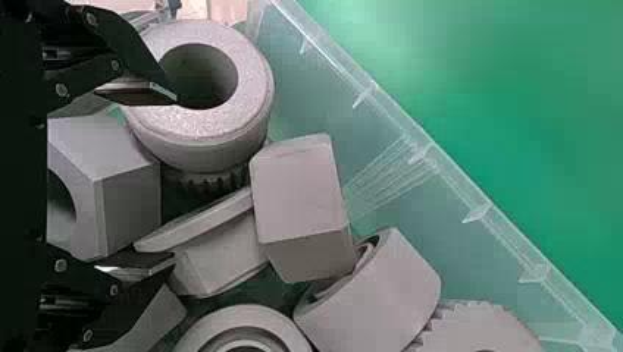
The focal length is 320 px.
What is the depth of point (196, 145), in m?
0.19
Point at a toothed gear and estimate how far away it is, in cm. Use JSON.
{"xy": [470, 326], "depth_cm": 18.9}
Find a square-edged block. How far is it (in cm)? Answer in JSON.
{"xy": [303, 231], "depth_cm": 17.1}
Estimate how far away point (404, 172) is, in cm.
20.3
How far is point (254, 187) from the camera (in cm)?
18.1
